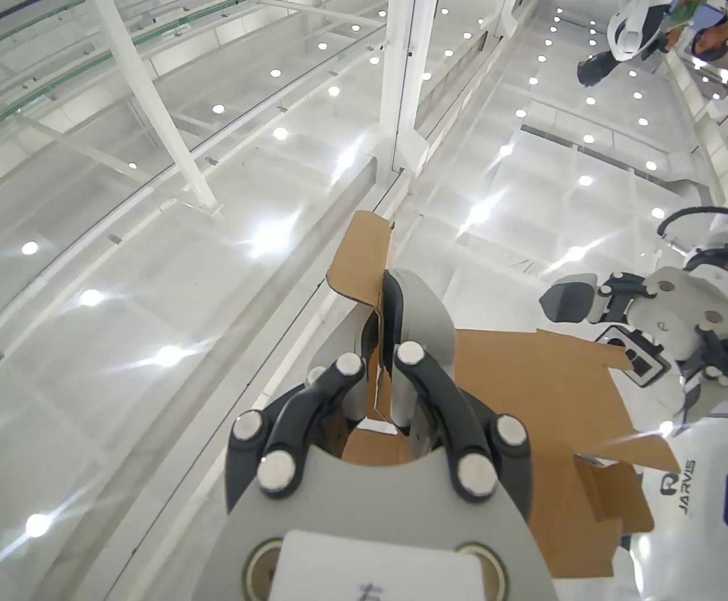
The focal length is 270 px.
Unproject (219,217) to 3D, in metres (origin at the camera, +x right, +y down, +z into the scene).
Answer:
(-1.915, -0.913, 3.505)

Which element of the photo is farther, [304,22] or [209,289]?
[304,22]

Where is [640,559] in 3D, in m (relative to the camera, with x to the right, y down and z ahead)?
(0.410, 0.409, 0.347)

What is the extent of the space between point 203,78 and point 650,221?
7.321 meters

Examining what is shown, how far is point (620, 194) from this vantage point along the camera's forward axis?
423.7 cm

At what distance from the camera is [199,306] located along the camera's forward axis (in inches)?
120.57

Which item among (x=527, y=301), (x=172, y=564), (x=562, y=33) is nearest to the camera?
(x=172, y=564)

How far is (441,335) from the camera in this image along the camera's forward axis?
0.092 metres

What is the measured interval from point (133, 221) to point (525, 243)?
542.0 centimetres

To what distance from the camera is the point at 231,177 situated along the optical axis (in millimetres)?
3803

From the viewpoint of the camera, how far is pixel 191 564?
235.9cm

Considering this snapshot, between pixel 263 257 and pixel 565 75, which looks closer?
pixel 263 257

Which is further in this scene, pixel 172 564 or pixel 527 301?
pixel 527 301

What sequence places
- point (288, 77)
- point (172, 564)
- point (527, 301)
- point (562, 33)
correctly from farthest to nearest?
point (562, 33) → point (288, 77) → point (527, 301) → point (172, 564)

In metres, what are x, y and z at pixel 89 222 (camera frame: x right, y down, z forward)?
(-3.473, -0.815, 3.175)

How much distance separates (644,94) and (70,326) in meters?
9.786

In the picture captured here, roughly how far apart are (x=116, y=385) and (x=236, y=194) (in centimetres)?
264.8

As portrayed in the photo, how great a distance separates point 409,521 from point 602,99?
753.4 centimetres

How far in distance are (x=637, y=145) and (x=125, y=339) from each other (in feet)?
26.632

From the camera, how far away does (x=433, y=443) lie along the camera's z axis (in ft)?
0.234

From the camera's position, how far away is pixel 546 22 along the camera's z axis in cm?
576.1

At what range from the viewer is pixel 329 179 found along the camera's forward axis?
4087 millimetres

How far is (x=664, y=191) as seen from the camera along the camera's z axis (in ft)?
13.539
